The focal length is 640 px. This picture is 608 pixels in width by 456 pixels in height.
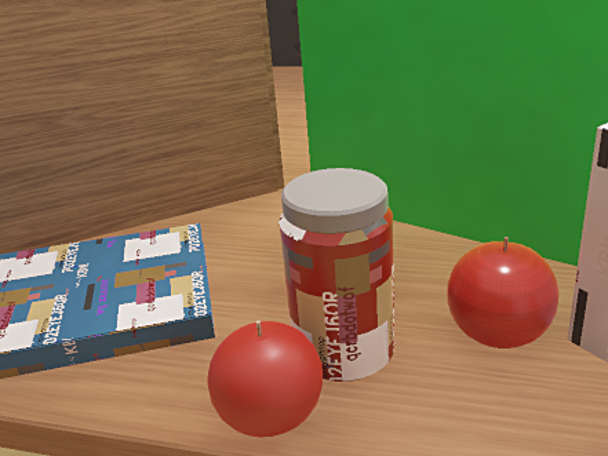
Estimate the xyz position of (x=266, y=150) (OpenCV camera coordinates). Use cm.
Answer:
(-3.9, -8.1, 67.3)

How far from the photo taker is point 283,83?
1076 mm

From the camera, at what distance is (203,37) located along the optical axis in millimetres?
599

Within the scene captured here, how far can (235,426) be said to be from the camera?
370mm

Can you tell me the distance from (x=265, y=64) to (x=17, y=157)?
242 mm

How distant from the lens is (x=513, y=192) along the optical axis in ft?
1.731

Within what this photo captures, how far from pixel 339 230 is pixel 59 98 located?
330 millimetres

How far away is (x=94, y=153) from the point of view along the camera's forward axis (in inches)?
23.75

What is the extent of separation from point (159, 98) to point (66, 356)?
0.257m

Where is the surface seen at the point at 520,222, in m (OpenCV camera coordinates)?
(0.185, -0.005, 0.536)

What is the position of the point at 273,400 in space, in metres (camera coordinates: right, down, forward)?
(-0.016, 0.095, 0.356)

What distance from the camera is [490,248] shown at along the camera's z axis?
1.402ft

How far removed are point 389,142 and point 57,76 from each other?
0.970ft

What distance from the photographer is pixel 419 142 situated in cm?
56.2

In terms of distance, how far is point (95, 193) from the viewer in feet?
2.032

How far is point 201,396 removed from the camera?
1.398ft

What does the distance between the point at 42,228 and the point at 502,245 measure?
1.382 ft
